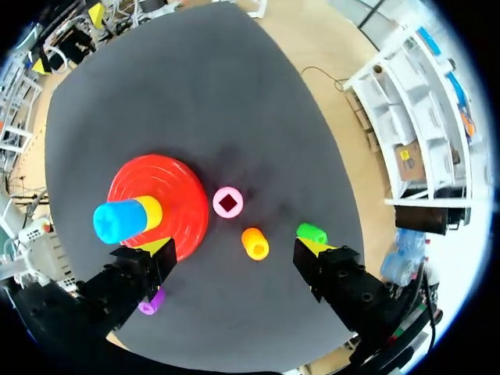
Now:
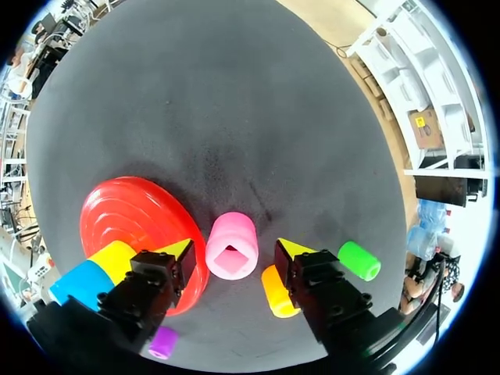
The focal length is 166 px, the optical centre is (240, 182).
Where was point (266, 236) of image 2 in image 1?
[249, 206]
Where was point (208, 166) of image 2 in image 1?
[220, 157]
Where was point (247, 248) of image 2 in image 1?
[239, 197]
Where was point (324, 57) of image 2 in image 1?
[305, 99]
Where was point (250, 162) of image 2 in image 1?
[245, 159]
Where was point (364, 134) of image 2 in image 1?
[323, 153]
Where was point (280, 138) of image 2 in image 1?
[265, 148]
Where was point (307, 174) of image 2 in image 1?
[278, 171]
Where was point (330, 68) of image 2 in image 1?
[307, 107]
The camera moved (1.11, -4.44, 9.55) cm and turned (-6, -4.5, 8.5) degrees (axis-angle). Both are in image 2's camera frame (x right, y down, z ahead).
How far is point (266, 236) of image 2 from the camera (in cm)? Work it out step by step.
Match in image 1: (249, 206)
Lens distortion: small
Without the rotation = (249, 206) rotated by (6, 4.5, -8.5) degrees = (264, 186)
Disparity in y = 186 - 236 = -50 px
Pixels from centre = 186 - 182 = 4 px
Depth = (focal length * move down - pixels from centre * move ahead) / disparity = (166 * (-4.44) - 4 * 9.55) / (-50) = (-737.04 - 38.2) / (-50) = -775.24 / (-50) = 15.5 cm
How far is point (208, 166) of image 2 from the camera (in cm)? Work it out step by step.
Match in image 1: (220, 157)
Lens distortion: small
Without the rotation = (220, 157) rotated by (6, 4.5, -8.5) degrees = (228, 142)
Disparity in y = 142 - 166 = -24 px
Pixels from centre = 142 - 182 = -40 px
Depth = (focal length * move down - pixels from centre * move ahead) / disparity = (166 * (-4.44) - (-40) * 9.55) / (-24) = (-737.04 - (-382)) / (-24) = -355.04 / (-24) = 14.8 cm
